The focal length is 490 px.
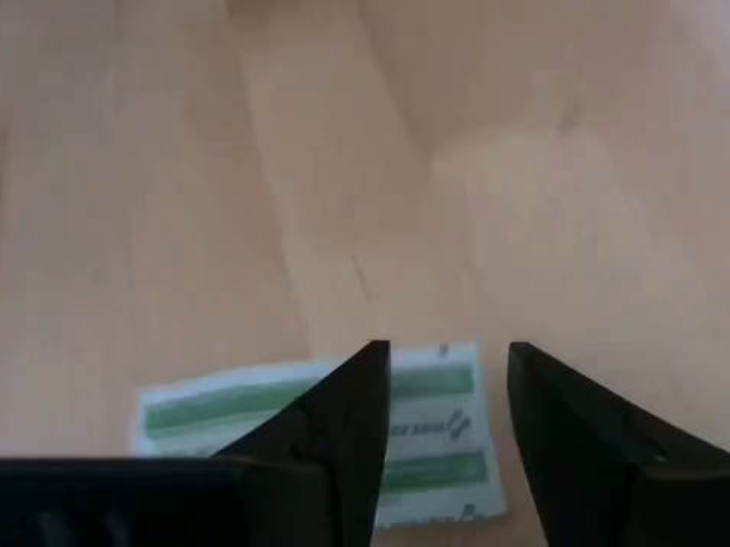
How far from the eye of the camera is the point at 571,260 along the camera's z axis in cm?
12.1

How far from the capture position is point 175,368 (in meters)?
0.14

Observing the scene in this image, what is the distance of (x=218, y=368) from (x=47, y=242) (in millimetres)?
84

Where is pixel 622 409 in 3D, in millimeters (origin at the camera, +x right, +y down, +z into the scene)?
(38, 20, 69)

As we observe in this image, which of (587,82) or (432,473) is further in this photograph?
(587,82)

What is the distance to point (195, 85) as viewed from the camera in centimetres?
19.3

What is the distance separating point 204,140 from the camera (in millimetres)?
177

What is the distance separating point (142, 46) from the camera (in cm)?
21.7

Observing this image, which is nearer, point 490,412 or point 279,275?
point 490,412

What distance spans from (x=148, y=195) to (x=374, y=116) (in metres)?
0.08

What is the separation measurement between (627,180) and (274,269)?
0.10 m

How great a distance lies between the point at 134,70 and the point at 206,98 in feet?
0.14

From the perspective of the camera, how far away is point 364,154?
156 millimetres

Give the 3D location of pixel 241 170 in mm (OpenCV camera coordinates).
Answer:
(-40, -34, 165)

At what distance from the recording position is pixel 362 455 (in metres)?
0.07

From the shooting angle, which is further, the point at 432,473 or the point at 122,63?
the point at 122,63

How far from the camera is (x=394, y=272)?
133mm

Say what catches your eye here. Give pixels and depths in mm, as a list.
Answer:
- green-striped packet (440, 365): 116 mm
